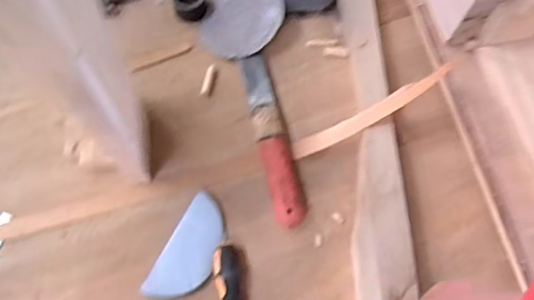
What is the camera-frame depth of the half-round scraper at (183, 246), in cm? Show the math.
Edge pixels: (211, 195), (150, 298)
True span parallel to the image plane: about 12.8 cm
Span in the image = sqrt((211 - 150)^2 + (298 - 195)^2) = 120 px
Focal length: about 490 px
Distance = focal length * true span / span in the image = 490 * 12.8 / 120 = 52.3 cm
